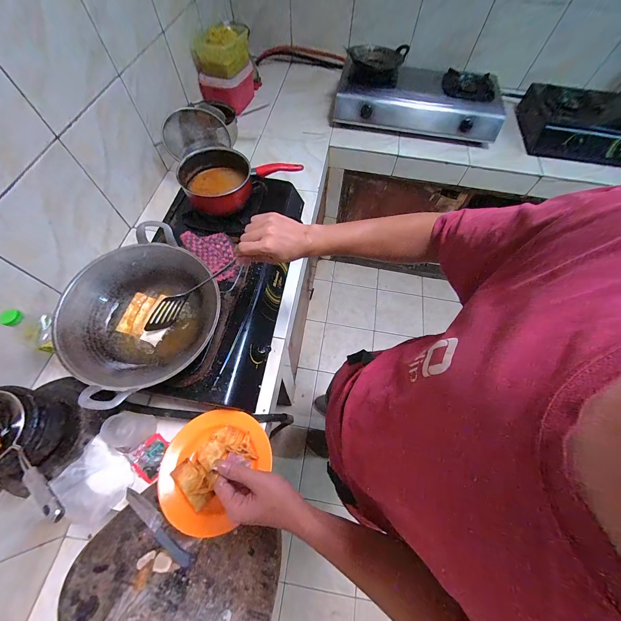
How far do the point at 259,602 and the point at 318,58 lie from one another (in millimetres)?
2103

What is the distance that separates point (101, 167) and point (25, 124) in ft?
0.579

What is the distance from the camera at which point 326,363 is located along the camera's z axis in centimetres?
147.9

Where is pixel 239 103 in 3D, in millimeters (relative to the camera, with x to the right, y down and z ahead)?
(-323, -939, 1188)

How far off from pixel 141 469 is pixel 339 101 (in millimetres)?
1404

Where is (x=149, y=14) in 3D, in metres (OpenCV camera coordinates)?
(-0.486, -0.896, 0.793)

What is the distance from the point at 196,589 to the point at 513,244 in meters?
0.732

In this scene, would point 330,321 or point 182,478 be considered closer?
point 182,478

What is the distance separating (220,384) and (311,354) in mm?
955

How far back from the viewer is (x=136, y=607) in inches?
17.87

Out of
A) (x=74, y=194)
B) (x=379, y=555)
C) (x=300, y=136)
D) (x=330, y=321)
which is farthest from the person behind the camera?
(x=330, y=321)

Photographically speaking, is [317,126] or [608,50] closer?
[317,126]

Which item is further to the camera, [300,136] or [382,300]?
[382,300]

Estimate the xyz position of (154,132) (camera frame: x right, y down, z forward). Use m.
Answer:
(-0.525, -0.601, 0.883)

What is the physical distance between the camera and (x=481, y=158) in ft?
3.595

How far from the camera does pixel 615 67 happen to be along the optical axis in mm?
1182

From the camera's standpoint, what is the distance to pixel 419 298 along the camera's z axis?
5.435ft

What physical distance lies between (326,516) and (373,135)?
1.326 metres

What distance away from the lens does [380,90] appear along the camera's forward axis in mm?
1049

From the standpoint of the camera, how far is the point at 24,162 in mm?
559

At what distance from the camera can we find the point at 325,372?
1463 mm

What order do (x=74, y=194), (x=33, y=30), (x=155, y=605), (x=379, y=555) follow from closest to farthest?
1. (x=379, y=555)
2. (x=155, y=605)
3. (x=33, y=30)
4. (x=74, y=194)

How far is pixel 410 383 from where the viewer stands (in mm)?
323
